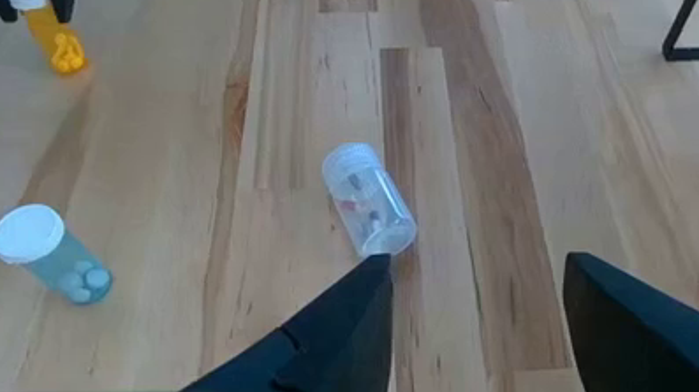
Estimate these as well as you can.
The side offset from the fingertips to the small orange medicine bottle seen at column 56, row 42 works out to 0.251 meters to the left.
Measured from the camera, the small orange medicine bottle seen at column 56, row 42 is 0.357 meters away.
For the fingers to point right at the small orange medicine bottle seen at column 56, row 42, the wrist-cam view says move up.
